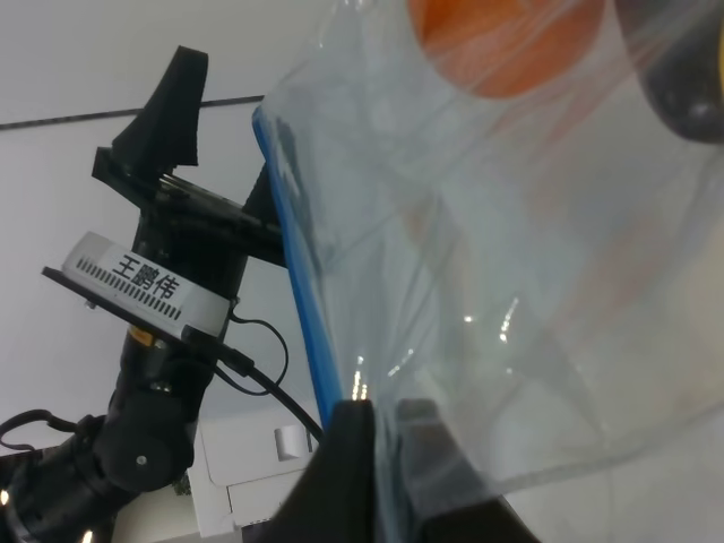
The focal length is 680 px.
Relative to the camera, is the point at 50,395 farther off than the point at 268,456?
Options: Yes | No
No

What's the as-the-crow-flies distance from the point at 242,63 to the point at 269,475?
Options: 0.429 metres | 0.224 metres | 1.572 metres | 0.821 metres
1.572 metres

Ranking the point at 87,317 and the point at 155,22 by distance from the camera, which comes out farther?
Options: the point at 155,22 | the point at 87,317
the point at 87,317

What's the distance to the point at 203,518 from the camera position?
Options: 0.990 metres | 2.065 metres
2.065 metres

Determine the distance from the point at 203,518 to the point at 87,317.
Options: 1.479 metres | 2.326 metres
1.479 metres

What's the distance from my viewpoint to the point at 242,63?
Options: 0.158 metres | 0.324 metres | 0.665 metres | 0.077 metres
0.665 metres

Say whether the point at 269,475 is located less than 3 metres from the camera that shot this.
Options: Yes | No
Yes

